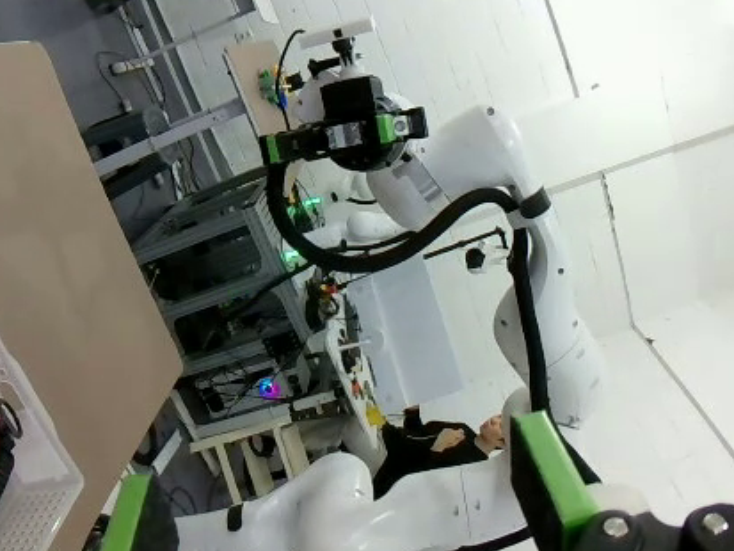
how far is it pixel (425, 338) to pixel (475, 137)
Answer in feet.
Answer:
about 7.8 ft
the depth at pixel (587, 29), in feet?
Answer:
about 12.0 ft
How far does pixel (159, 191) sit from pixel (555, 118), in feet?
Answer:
about 8.0 ft
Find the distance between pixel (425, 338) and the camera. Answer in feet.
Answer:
about 9.9 ft
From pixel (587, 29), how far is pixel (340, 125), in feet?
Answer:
about 12.0 ft
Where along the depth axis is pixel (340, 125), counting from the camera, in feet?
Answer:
about 1.9 ft
